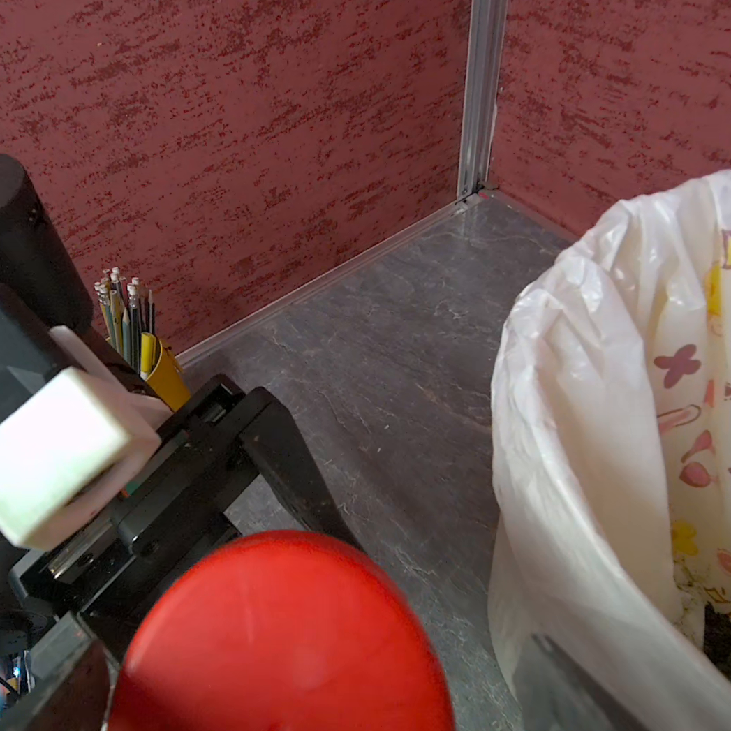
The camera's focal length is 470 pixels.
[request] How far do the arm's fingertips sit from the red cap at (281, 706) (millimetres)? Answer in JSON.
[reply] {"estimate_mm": 16}
